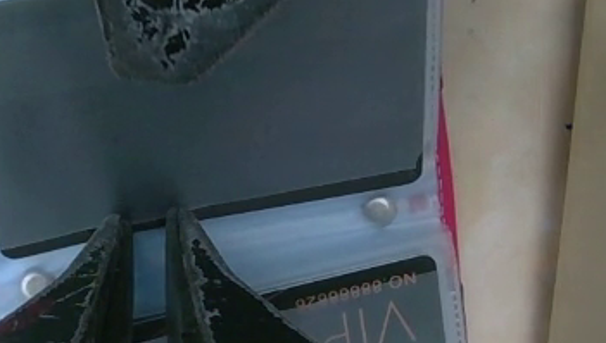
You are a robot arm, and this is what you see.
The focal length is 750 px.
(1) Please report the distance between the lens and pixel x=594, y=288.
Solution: around 15.9 centimetres
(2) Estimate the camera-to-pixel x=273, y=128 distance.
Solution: around 14.0 centimetres
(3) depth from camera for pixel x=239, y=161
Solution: around 14.1 centimetres
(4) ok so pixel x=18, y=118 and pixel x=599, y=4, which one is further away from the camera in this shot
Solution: pixel x=599, y=4
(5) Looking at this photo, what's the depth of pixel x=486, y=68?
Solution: around 16.0 centimetres
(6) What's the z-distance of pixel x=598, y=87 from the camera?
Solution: around 15.2 centimetres
